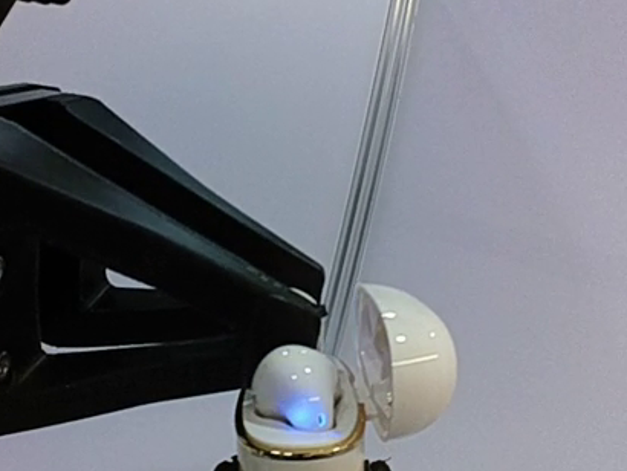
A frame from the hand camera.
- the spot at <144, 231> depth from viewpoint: 8 cm
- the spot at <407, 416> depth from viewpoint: 9 cm
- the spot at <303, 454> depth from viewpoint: 7 cm
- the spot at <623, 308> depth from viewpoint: 54 cm
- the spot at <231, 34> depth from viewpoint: 59 cm
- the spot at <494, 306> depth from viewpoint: 66 cm
